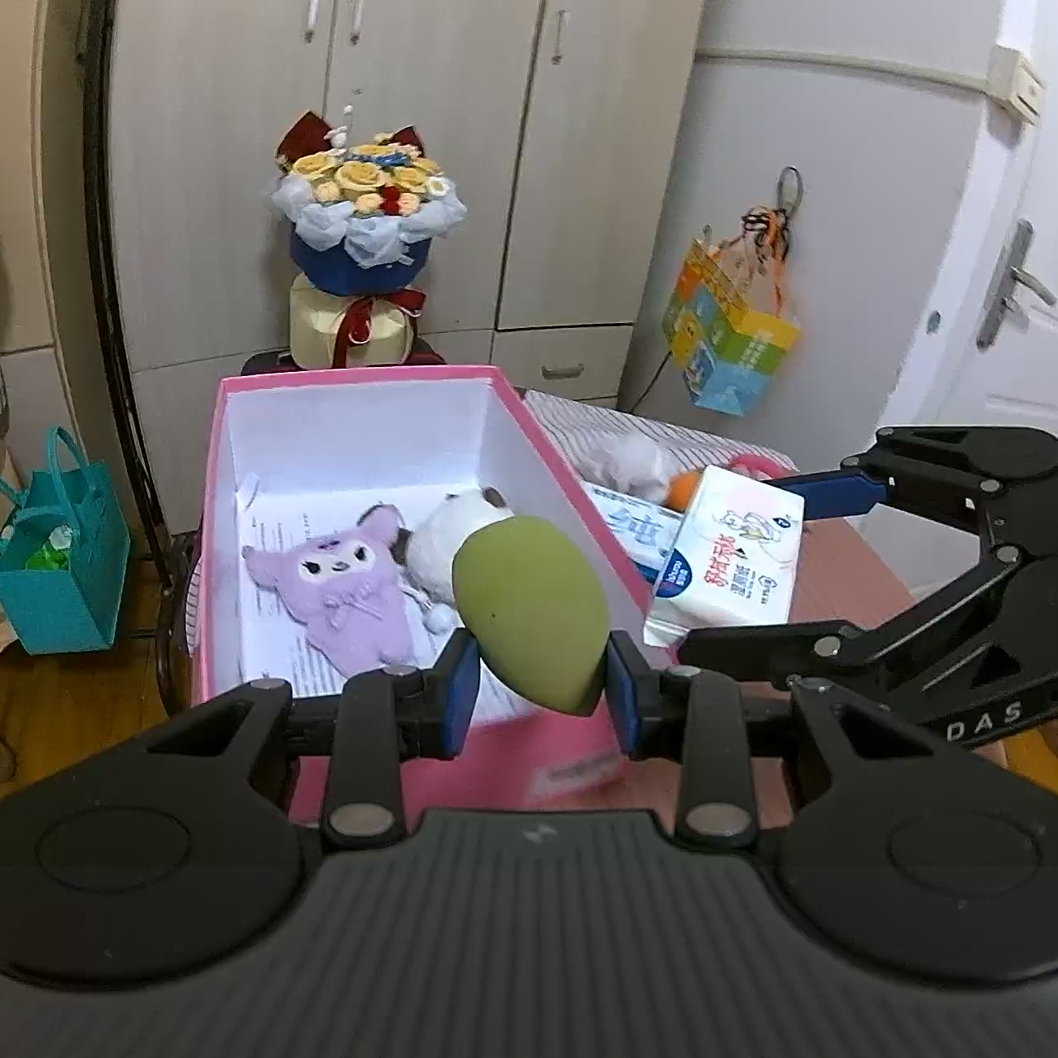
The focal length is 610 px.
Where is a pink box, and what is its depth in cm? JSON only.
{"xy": [305, 449], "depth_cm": 42.5}
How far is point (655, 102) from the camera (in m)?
0.980
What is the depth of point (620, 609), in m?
0.306
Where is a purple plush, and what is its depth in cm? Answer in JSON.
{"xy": [336, 582], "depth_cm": 34.3}
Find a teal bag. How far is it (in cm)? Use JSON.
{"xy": [61, 611], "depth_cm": 70.4}
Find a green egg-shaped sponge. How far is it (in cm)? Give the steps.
Location: (526, 589)
Edge pixels: (489, 525), (592, 711)
Apparent span = √((592 - 489)² + (711 - 525)²) = 213 px
Physical span ≈ 5.3 cm
Distance = focal length × physical span / apparent span = 610 × 5.3 / 213 = 15.2 cm
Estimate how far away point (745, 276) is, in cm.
88.2
